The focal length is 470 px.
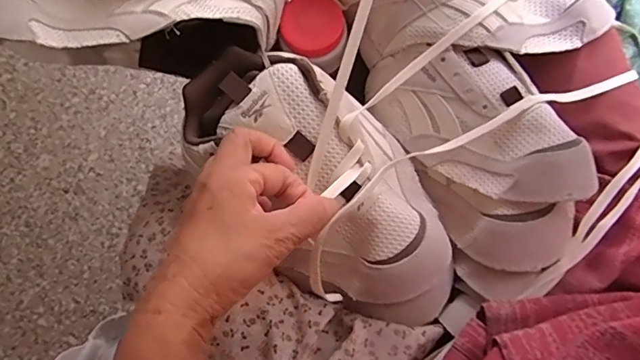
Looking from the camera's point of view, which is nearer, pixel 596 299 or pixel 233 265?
pixel 233 265

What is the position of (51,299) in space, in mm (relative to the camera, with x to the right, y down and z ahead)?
(-442, 197, 780)

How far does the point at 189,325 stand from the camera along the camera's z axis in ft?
0.762

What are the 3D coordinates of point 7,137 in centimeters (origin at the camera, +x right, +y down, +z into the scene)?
(-56.1, -7.7, 84.7)

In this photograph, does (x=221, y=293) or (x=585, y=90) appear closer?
(x=221, y=293)

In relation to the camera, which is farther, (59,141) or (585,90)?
(59,141)

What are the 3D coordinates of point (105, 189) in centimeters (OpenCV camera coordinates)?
(-36.9, 1.6, 81.5)

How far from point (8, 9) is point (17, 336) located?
0.645m

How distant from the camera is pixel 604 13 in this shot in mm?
416

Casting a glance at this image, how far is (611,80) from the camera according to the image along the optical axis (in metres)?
0.416

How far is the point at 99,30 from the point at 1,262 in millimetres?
649

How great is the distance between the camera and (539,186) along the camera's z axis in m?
0.332

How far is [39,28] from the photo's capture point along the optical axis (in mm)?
320

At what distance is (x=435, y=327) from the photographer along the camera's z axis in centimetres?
37.2

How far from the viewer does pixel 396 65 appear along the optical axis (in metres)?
0.410

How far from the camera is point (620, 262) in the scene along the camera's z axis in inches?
13.99

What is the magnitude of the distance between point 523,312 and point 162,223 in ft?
0.933

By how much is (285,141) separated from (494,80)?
18.0 cm

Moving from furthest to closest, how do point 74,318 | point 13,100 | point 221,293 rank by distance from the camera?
point 13,100, point 74,318, point 221,293

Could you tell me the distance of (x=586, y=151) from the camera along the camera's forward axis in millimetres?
348

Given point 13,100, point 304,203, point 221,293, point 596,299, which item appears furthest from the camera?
point 13,100

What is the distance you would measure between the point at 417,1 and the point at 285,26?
0.115m

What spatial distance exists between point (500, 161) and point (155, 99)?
658 millimetres
